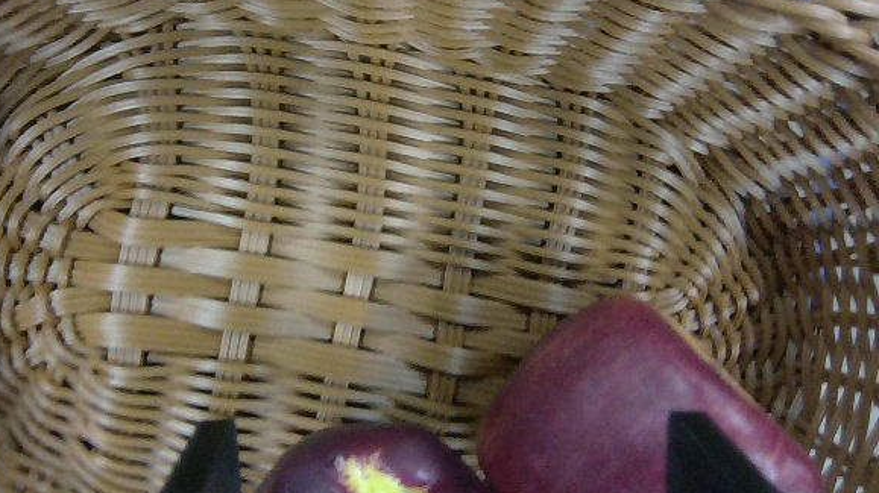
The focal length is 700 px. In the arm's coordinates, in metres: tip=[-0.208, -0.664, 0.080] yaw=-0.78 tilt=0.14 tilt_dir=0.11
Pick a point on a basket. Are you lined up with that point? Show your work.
Basket: pixel (296, 113)
Spot straight below the gripper: (418, 365)
Gap right in the picture: about -0.037 m
Gap up in the picture: about 0.080 m
Picture right, in the arm's axes = (cos(yaw), sin(yaw)) = (cos(-0.78), sin(-0.78)) = (0.711, -0.703)
Picture up, in the arm's axes = (-sin(yaw), cos(yaw)) = (0.703, 0.711)
Move = gap right * picture right + gap up * picture up = -0.037 * (0.711, -0.703) + 0.080 * (0.703, 0.711) = (0.030, 0.083) m
Goal = tip + move = (-0.208, -0.664) + (0.030, 0.083) = (-0.178, -0.581) m
Length of the move = sqrt(0.030^2 + 0.083^2) = 0.088 m
Lined up (within 0.02 m)? 0.088 >= 0.02, so no
